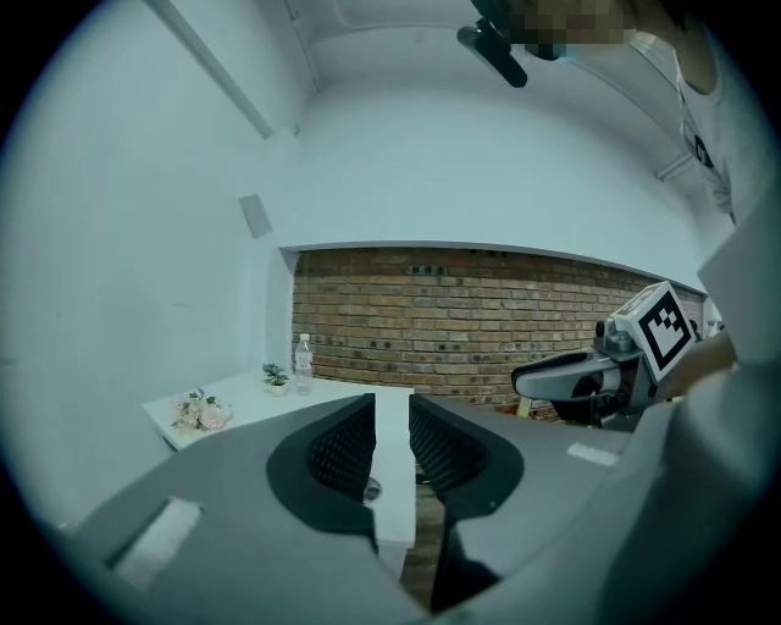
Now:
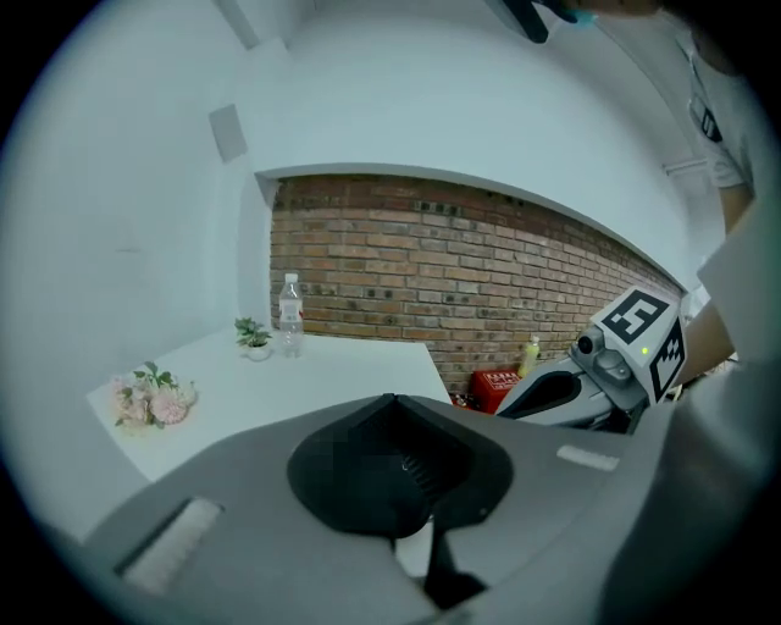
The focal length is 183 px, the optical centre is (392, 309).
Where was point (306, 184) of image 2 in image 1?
[320, 255]
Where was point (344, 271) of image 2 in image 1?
[351, 326]
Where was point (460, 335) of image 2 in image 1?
[455, 379]
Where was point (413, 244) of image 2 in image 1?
[407, 302]
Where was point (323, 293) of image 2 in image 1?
[334, 344]
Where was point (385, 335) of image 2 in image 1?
[385, 380]
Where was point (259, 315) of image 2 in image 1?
[281, 361]
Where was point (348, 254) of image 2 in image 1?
[354, 312]
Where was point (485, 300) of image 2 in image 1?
[476, 347]
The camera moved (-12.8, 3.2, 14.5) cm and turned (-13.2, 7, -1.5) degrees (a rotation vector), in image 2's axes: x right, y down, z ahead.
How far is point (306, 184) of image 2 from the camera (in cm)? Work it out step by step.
Match in image 1: (320, 255)
Lens distortion: too large to triangulate
Estimated depth ≈ 70.8 cm
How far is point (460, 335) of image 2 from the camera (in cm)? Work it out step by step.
Match in image 1: (455, 379)
Lens distortion: small
With the camera's turn undone = (455, 379) rotated by (13.2, -7, 1.5) degrees = (427, 334)
Shift in x = 427 − 460 = -33 px
Pixels from centre = 427 − 392 = 35 px
Depth = (focal length × move right − pixels from centre × move ahead) / shift = (183 × (-12.8) − 35 × 14.5) / (-33) = (-2342.4 − 507.5) / (-33) = -2849.9 / (-33) = 86.4 cm
